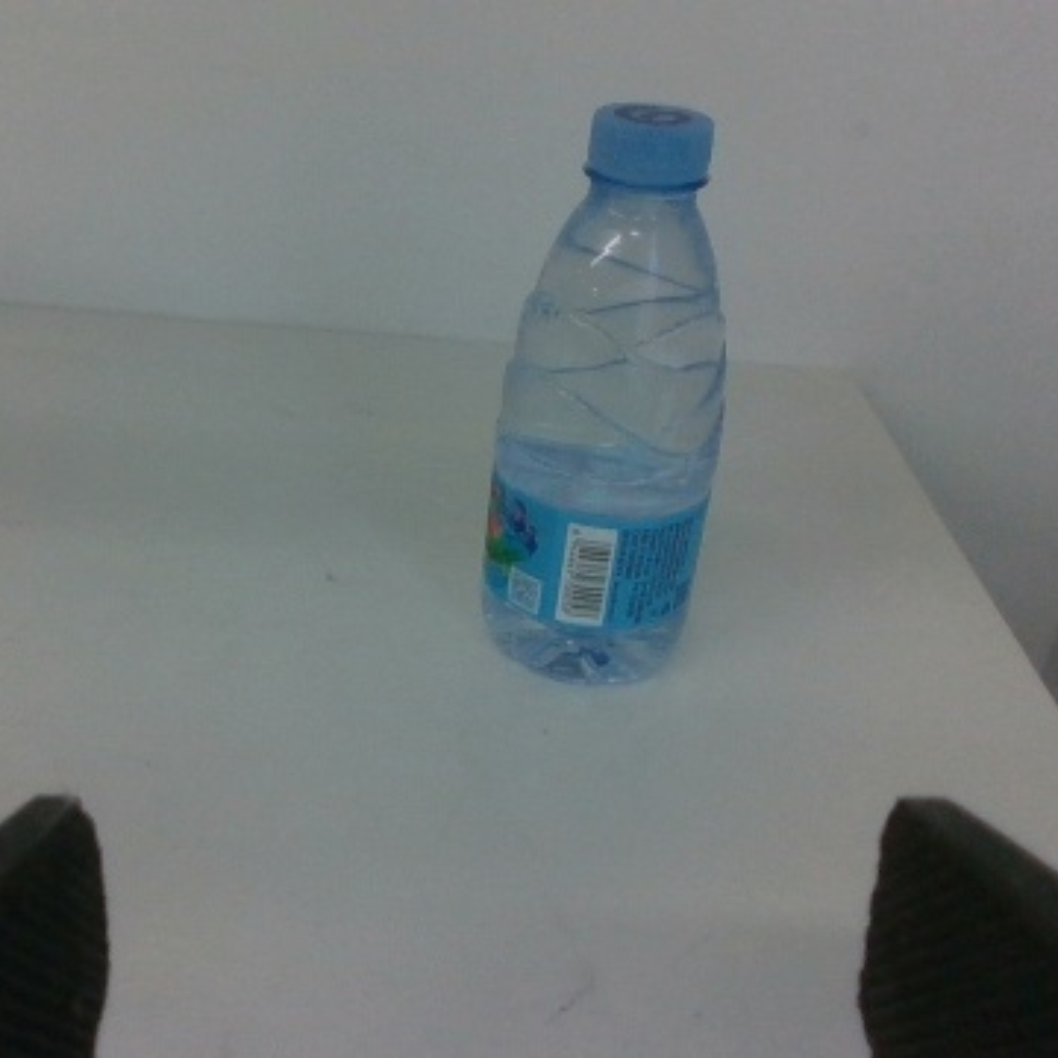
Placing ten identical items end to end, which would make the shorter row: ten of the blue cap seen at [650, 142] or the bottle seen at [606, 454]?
The blue cap
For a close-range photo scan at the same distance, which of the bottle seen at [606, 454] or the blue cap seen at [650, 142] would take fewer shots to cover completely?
The blue cap
